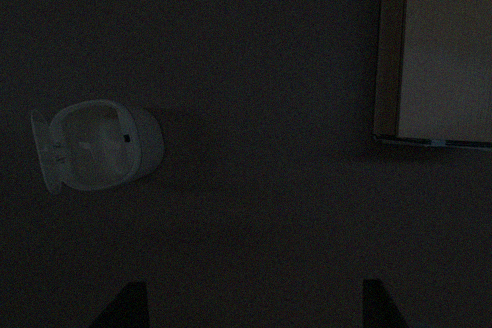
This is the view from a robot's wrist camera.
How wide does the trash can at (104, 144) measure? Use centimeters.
approximately 12.9 centimetres
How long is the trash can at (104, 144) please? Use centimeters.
approximately 18.6 centimetres
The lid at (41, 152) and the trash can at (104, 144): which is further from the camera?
the trash can
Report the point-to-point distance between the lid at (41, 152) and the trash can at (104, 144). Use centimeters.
approximately 10.8 centimetres
